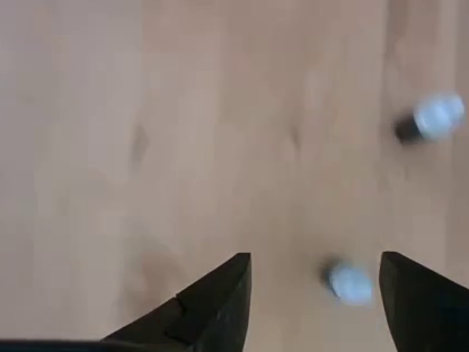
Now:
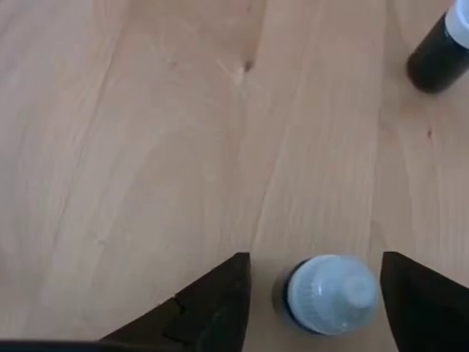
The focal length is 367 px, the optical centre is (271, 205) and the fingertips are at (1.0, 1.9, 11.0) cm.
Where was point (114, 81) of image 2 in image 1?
[217, 156]
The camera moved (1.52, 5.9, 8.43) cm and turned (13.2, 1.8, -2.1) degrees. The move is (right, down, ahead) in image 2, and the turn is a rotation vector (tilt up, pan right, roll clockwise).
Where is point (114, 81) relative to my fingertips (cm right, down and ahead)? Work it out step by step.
Match in image 1: (217, 156)
Lens distortion: small
Corrected for the turn = (217, 156) rotated by (-13.2, -1.8, 2.1) degrees = (206, 239)
Shift in y = 239 - 81 = 158 px
Pixels from centre = 239 - 205 = 34 px
Depth = (focal length * move down - pixels from centre * move ahead) / shift = (367 * 5.9 - 34 * 8.43) / 158 = (2165.3 - 286.62) / 158 = 1878.68 / 158 = 11.9 cm
Right of the camera = (x - centre x) * depth / focal length = (114 - 271) * 11.9 / 367 = -5.1 cm
Down from the camera = (y - centre y) * depth / focal length = (81 - 205) * 11.9 / 367 = -4.0 cm
Offset = (right, down, depth) - fingertips = (-5.1, -4.0, 11.9) - (1.0, 1.9, 11.0) = (-6.1, -5.9, 0.9) cm
Between the fingers? no
